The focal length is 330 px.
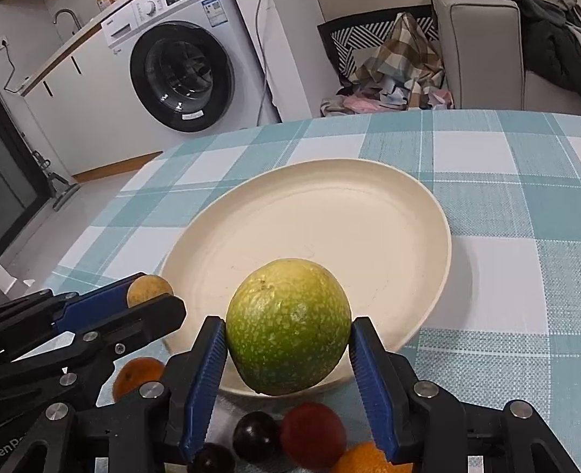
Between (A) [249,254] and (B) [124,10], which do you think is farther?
(B) [124,10]

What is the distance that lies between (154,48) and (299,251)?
1.274 meters

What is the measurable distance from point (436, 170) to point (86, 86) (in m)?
1.821

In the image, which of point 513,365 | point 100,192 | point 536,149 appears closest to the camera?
point 513,365

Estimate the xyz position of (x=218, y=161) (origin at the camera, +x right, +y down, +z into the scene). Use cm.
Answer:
(-9.3, -9.7, 41.3)

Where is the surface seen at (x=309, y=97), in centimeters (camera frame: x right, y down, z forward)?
(7.4, -53.5, 119.5)

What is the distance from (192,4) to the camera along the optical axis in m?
0.930

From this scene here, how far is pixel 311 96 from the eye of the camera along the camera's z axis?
3.991 feet

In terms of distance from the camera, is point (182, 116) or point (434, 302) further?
point (182, 116)

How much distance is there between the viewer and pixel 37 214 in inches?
73.58

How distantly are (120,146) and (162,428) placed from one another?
6.335ft

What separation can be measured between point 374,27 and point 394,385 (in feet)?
5.289

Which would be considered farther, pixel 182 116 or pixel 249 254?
pixel 182 116

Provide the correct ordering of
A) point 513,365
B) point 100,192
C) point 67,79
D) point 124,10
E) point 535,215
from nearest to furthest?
1. point 513,365
2. point 535,215
3. point 124,10
4. point 67,79
5. point 100,192

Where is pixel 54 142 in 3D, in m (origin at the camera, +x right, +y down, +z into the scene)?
(-1.683, -0.685, 1.864)

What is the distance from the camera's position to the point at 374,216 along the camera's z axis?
238mm

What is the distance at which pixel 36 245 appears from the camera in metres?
1.659

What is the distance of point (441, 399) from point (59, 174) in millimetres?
2659

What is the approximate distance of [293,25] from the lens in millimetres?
1071

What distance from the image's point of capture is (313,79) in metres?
1.238

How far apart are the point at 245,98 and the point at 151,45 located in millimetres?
450

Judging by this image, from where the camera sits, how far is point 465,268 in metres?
0.188

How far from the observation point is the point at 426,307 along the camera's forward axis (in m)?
0.153
